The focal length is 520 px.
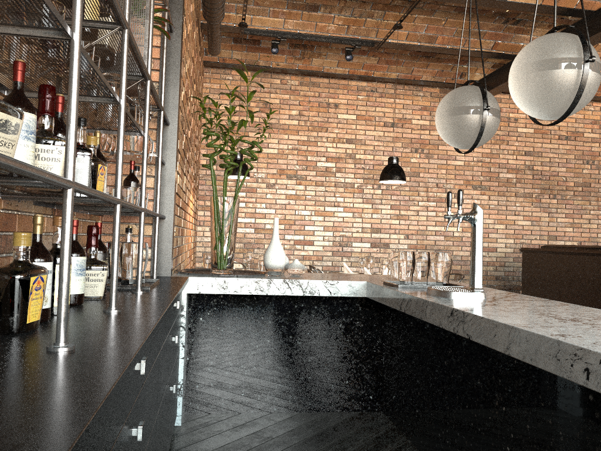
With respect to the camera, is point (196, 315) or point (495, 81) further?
point (495, 81)

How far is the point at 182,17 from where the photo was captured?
3196 millimetres

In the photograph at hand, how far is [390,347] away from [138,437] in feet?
7.72

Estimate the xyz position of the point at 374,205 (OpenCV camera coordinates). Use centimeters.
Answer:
(110, -29, 770)

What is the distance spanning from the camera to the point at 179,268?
402 centimetres

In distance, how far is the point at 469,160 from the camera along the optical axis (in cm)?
795

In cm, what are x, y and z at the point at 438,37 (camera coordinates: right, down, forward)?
(161, -219, 606)

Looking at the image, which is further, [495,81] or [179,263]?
[495,81]

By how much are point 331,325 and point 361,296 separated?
1.07 ft

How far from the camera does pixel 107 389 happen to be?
33.4 inches

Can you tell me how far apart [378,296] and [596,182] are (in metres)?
6.81

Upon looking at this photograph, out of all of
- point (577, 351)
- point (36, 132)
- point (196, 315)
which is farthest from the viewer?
point (196, 315)

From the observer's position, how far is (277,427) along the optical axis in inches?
125

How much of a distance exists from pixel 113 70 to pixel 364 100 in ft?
19.4

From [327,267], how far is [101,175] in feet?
19.0

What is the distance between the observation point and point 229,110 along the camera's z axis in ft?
11.1

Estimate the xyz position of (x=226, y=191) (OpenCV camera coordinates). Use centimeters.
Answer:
(-52, -24, 367)

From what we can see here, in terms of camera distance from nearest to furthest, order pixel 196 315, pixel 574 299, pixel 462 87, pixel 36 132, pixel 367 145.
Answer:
pixel 36 132, pixel 462 87, pixel 196 315, pixel 574 299, pixel 367 145

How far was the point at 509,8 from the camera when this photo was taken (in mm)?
5086

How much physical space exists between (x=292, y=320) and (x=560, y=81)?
218cm

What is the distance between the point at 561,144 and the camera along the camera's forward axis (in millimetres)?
8210

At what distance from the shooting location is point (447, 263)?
3.07m

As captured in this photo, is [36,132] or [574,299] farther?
[574,299]
